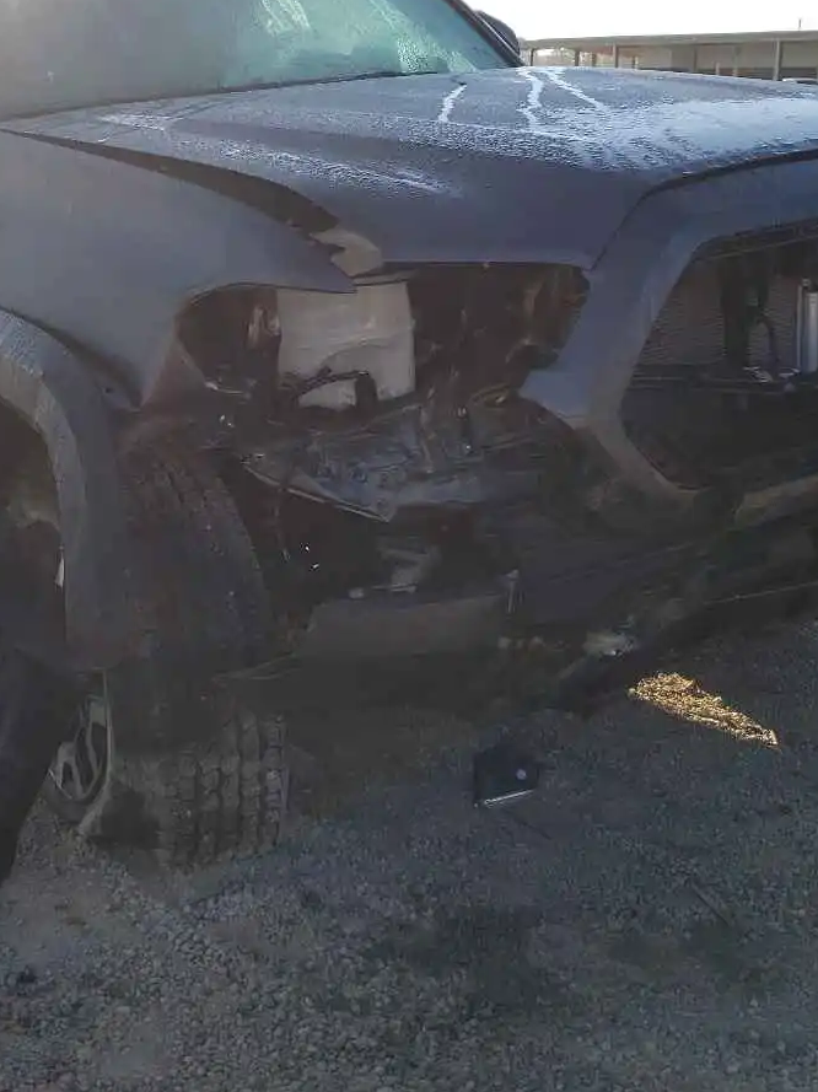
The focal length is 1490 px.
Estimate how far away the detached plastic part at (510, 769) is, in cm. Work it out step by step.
Opposite edges: (471, 773), (541, 773)
True size: about 13.2 cm
Apparent size = 541 - 471 = 70 px
Depth = focal length * true size / apparent size = 1490 * 13.2 / 70 = 281.0 cm
